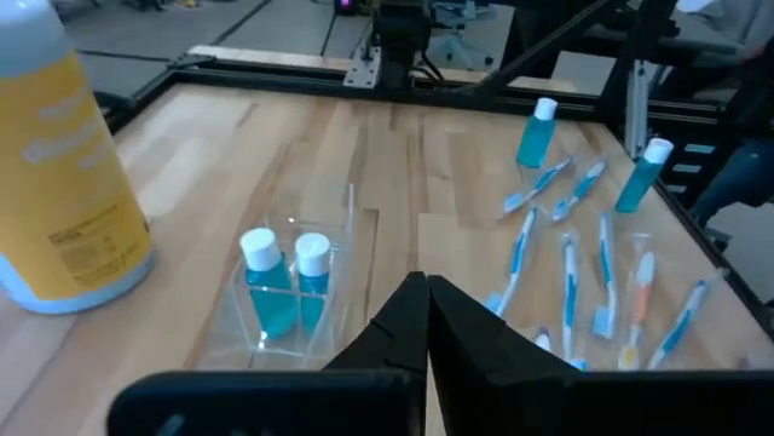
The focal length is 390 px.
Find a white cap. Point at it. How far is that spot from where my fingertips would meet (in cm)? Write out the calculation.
Where the fingertips would meet: pixel (426, 290), depth: about 11.0 cm
White cap: pixel (312, 244), depth: about 26.0 cm
Forward = object depth - fingertip depth = 26.0 - 11.0 = 15.0 cm
Right of the fingertips: about -6.1 cm
Down from the fingertips: about -0.4 cm
Straight-line distance = sqrt(forward^2 + right^2 + down^2) = sqrt(15.0^2 + (-6.1)^2 + (-0.4)^2) = 16.2 cm
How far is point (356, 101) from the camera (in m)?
0.645
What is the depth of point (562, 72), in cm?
97.4
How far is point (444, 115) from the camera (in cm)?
63.1
